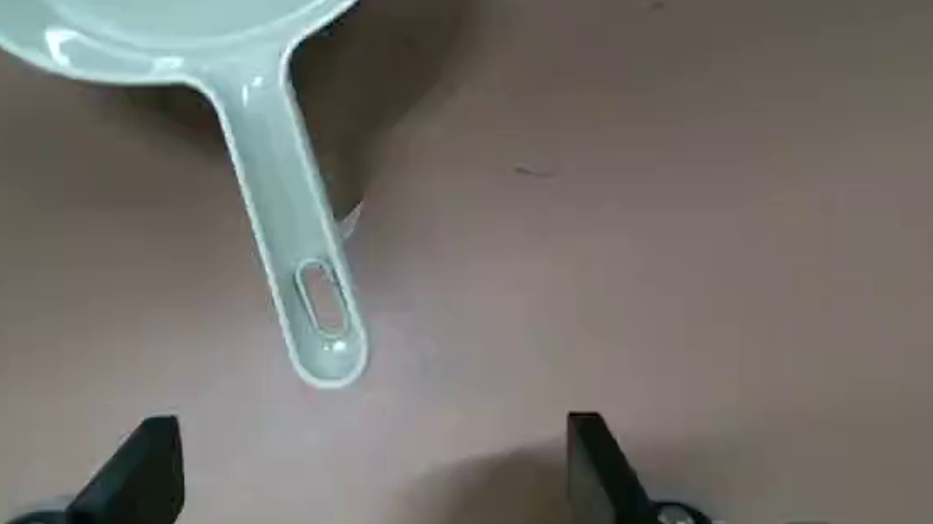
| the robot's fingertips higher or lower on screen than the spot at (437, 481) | higher |
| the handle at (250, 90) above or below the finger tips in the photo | above |
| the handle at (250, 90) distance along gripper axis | 116 millimeters |
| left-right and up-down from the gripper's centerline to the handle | 58 millimeters to the left, 82 millimeters up |
